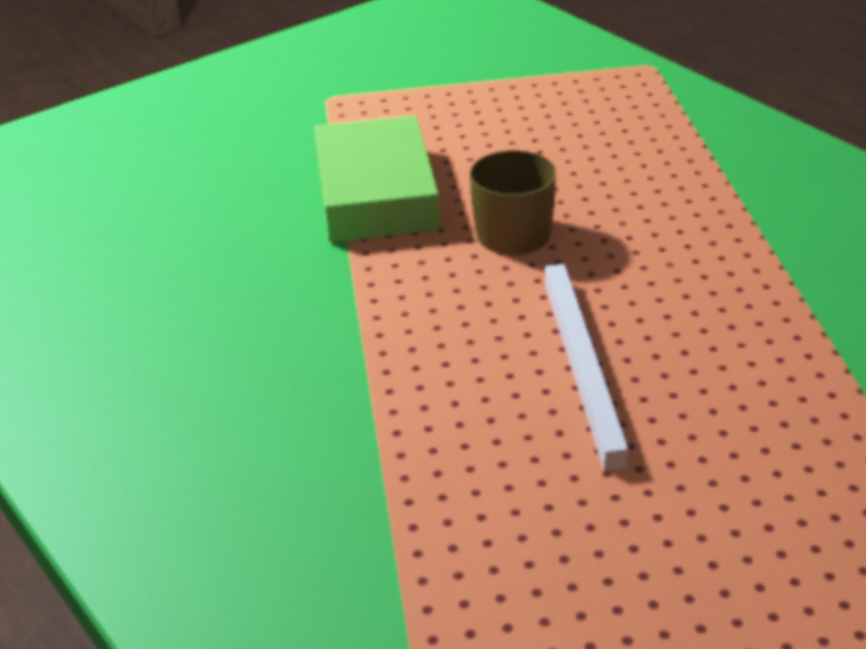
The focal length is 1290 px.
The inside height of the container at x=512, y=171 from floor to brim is 4.4cm.
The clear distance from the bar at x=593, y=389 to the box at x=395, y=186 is 9.3cm.
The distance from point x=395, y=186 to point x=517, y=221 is 9.2cm.
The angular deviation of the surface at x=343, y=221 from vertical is 0 degrees.
